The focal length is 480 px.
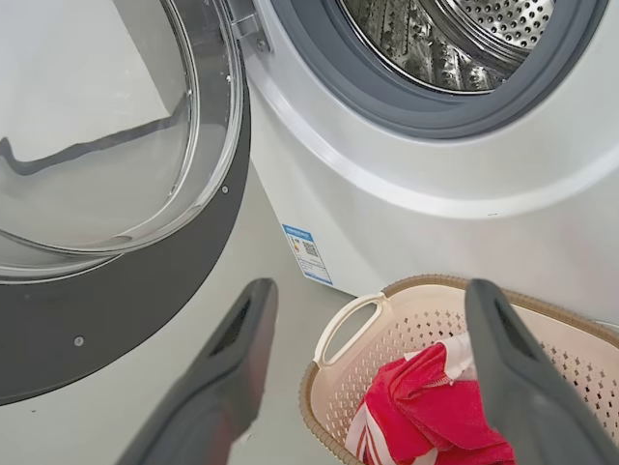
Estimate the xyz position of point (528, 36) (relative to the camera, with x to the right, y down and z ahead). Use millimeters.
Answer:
(336, -302, 713)

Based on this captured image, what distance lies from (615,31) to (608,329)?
0.276 m

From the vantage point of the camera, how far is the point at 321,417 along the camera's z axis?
48.4cm

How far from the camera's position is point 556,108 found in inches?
14.52

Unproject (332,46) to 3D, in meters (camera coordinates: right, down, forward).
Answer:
(0.026, -0.205, 0.539)

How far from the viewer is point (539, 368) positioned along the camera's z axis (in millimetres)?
75

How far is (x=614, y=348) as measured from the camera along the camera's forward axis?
0.411 meters

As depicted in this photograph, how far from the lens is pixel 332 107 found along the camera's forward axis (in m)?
0.549

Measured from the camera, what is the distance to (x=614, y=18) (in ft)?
1.000

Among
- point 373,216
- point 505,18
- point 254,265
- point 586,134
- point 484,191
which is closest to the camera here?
point 586,134

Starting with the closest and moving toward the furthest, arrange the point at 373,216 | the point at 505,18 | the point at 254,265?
the point at 373,216 → the point at 505,18 → the point at 254,265

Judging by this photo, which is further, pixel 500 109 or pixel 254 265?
pixel 254 265

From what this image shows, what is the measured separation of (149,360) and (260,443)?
0.313m

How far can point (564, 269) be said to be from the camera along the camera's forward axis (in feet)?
1.407

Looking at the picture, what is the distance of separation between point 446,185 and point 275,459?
1.319ft

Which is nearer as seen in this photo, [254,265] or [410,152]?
[410,152]

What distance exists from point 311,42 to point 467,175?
0.220 m

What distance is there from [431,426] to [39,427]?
688 millimetres

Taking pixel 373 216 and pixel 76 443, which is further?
pixel 76 443

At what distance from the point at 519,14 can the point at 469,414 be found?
610 mm

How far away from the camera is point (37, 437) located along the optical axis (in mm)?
778

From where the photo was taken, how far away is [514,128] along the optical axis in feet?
1.328

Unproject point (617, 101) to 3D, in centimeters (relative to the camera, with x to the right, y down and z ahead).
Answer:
(22.3, -9.6, 32.8)
